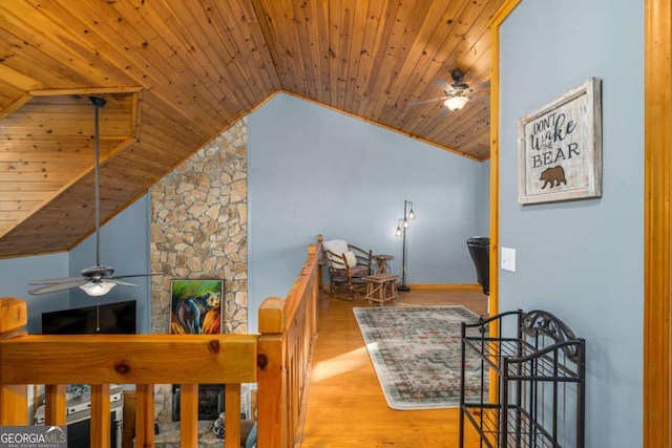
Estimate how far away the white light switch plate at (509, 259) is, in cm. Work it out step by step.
Opposite edges: (508, 247), (508, 271)
Physical size: about 14.2 cm
Size in the image = 271 - 247 = 24 px
Focal length: about 310 px
Depth = focal length * physical size / size in the image = 310 * 14.2 / 24 = 183.4 cm
